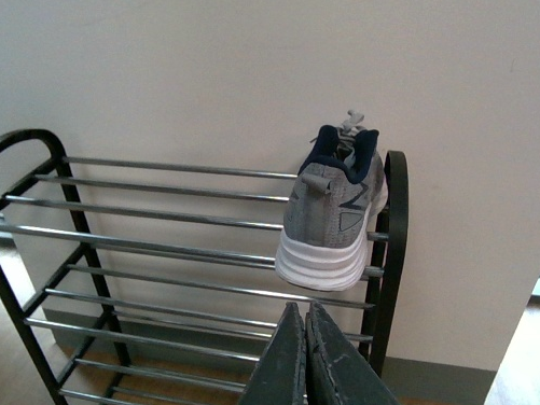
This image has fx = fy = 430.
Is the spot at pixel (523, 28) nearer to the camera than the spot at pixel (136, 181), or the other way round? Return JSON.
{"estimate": "spot at pixel (523, 28)"}
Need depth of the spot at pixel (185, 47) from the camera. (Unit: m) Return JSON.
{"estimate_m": 0.542}
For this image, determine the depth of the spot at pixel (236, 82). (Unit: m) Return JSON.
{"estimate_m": 0.552}
